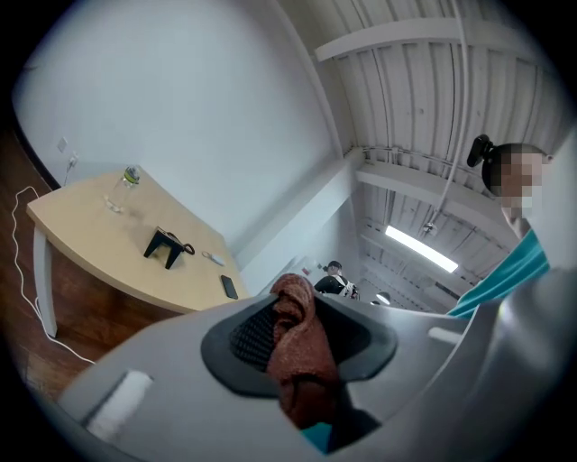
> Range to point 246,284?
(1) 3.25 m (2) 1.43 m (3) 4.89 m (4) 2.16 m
2
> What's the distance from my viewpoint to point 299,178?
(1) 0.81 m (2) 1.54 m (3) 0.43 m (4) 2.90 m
2
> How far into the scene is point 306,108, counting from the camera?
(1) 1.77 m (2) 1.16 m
2
